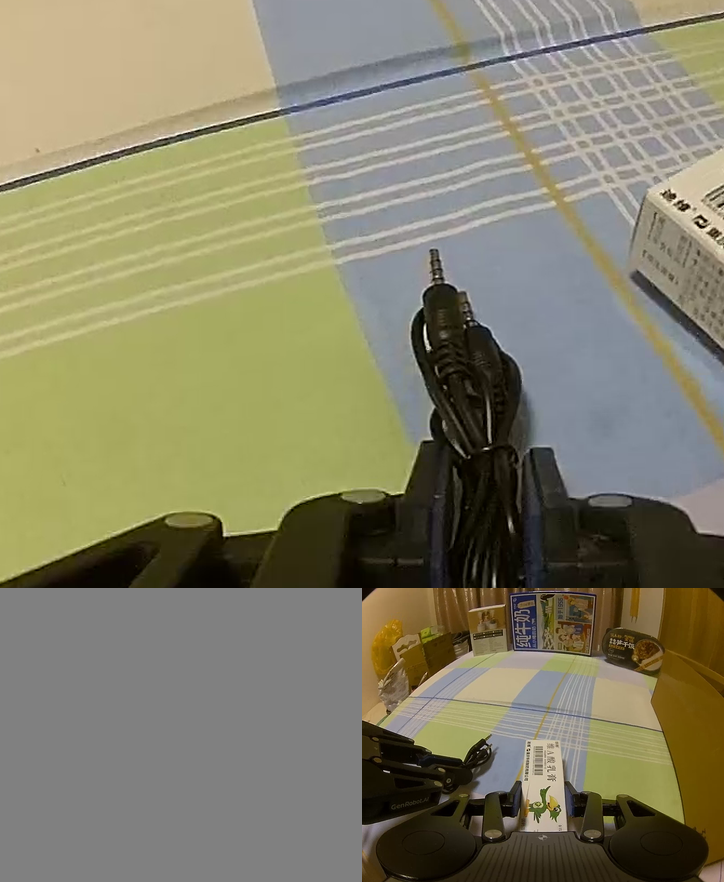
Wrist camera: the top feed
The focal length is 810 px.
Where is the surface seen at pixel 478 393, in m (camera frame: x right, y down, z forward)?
(0.023, 0.020, 0.158)

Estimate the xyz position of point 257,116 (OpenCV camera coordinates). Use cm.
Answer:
(-3.6, -5.9, 26.2)

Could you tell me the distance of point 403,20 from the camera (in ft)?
0.958

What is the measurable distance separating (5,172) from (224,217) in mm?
88

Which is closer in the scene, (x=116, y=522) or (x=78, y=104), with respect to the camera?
(x=116, y=522)

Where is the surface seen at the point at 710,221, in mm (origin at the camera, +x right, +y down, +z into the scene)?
(82, -17, 177)

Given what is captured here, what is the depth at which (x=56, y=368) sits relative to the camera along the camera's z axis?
20.8 centimetres

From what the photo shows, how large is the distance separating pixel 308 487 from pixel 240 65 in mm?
164

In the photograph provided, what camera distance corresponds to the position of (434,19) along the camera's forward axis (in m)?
0.291

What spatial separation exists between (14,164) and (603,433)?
209 mm

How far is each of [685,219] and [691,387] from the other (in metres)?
0.044

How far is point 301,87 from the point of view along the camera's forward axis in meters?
0.271

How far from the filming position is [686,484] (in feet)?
0.569

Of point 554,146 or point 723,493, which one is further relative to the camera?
point 554,146

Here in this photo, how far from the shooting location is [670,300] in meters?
0.206

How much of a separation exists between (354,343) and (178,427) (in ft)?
0.163

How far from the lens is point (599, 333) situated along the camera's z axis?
0.202 m

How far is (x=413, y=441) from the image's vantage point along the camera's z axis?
18.8 centimetres

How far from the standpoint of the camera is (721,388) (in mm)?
188

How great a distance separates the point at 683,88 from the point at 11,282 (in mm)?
233

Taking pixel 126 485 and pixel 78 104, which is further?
pixel 78 104
